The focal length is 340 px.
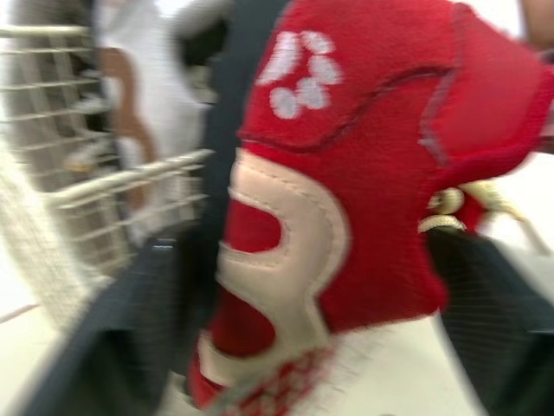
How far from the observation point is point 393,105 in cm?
6.4

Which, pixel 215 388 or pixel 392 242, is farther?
pixel 215 388

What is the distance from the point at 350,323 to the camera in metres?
0.07

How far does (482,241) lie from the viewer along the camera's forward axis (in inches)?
2.95

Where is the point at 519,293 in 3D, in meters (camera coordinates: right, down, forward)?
(0.045, 0.017, 0.063)

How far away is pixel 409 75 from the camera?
0.07m

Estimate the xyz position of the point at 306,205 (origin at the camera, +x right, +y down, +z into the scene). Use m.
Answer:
(0.005, 0.000, 0.070)

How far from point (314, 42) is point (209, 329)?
0.07m

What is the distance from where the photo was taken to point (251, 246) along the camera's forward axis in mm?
77

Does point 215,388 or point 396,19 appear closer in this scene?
point 396,19

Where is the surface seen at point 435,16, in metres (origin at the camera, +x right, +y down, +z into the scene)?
(0.031, -0.037, 0.067)

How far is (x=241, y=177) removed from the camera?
7.4 cm

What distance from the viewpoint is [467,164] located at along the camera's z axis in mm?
70

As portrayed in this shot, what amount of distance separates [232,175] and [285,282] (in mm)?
30

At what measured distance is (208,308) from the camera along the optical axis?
0.277ft

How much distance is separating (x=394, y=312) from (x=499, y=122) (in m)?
0.04

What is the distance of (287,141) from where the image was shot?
7.0 cm

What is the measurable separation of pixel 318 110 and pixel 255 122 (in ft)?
0.04
